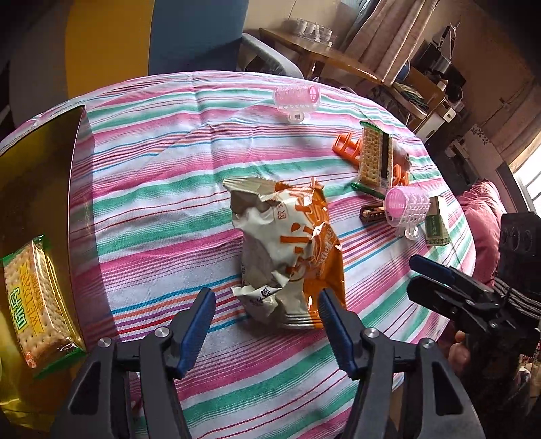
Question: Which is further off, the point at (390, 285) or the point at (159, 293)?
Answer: point at (390, 285)

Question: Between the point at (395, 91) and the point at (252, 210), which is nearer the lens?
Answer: point at (252, 210)

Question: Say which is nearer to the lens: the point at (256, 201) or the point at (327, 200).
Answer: point at (256, 201)

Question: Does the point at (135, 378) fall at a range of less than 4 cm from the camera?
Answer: no

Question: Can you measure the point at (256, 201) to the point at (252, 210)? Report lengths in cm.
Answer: 0.6

